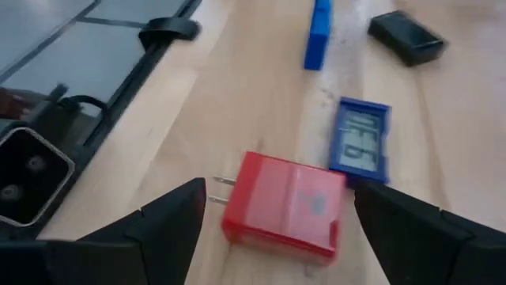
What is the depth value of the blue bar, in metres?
0.202
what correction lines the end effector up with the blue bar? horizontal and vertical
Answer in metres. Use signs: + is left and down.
(-0.040, -0.067)
